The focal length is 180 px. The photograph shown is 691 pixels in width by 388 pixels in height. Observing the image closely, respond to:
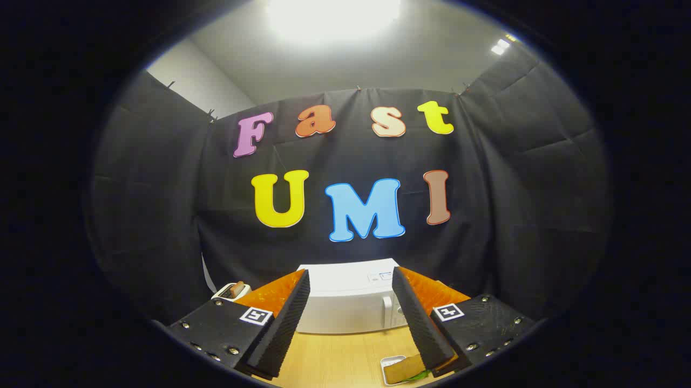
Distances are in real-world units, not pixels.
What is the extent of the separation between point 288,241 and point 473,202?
97.8 centimetres

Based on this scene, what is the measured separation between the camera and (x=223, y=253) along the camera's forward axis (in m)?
0.778

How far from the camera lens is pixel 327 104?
2.953ft

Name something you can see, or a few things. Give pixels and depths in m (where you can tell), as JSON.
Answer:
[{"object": "microwave", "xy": [345, 302], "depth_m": 0.441}, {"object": "ceiling", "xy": [378, 59]}, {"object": "table", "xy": [334, 358]}, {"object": "white toaster", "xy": [229, 292], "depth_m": 0.492}, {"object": "small white tray", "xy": [390, 362]}]

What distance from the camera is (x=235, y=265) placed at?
777mm

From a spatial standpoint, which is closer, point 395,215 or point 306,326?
point 306,326

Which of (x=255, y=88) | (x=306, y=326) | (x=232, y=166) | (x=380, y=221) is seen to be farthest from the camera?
(x=255, y=88)

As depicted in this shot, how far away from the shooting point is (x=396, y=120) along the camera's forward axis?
2.830 ft

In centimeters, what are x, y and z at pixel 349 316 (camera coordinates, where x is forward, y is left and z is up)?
(44.4, 0.3, -41.7)

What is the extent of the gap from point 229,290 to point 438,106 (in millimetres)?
1570

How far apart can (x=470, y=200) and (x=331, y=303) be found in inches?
33.74

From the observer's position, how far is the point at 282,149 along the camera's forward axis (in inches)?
33.63

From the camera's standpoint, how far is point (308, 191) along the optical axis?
80.7 cm

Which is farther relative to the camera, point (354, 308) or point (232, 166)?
point (232, 166)

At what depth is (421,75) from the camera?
4.992ft

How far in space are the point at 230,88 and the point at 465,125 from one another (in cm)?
261.5

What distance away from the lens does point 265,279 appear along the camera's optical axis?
77.9 cm

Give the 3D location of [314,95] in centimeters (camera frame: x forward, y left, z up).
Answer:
(92.3, 22.7, 77.8)
